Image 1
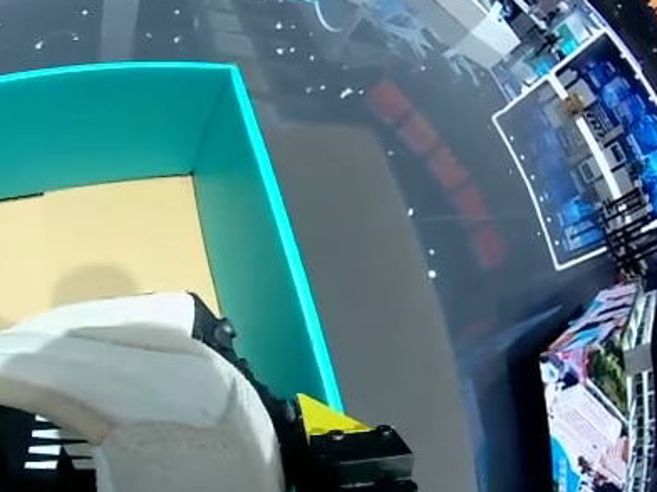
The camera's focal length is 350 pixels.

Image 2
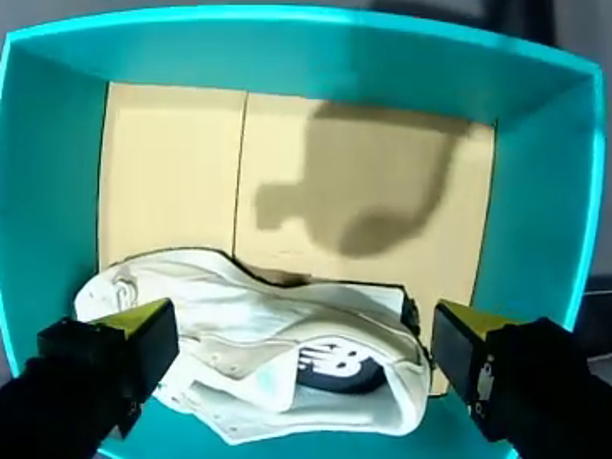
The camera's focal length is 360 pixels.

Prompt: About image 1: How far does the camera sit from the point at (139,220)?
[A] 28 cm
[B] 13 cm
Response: A

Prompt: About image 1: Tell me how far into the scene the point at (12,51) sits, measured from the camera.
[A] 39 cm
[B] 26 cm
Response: B

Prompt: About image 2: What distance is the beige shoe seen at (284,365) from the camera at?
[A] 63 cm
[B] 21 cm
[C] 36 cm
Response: B

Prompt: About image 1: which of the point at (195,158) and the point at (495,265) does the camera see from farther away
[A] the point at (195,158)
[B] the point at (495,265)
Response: B

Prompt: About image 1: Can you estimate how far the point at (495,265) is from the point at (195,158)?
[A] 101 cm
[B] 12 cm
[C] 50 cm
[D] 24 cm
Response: C

